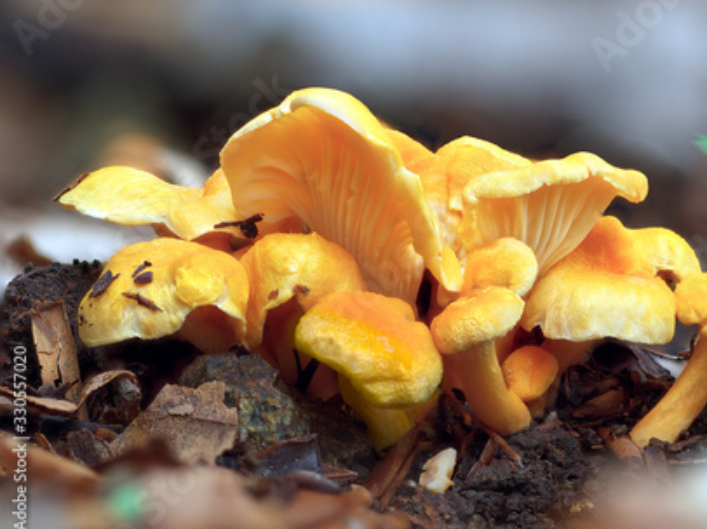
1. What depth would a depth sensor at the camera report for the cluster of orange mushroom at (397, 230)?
187 mm
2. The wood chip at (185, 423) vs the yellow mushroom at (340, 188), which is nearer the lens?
the wood chip
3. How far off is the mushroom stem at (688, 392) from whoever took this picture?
191 mm
